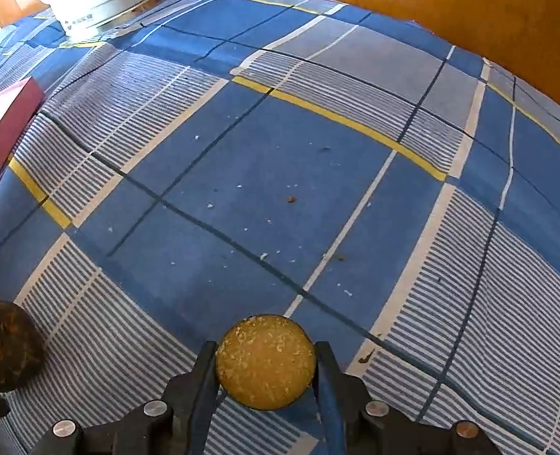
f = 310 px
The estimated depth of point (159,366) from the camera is 12.2 centimetres.
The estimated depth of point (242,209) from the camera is 16.1 centimetres.
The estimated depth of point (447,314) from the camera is 13.2 centimetres.
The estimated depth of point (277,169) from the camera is 17.3 centimetres.
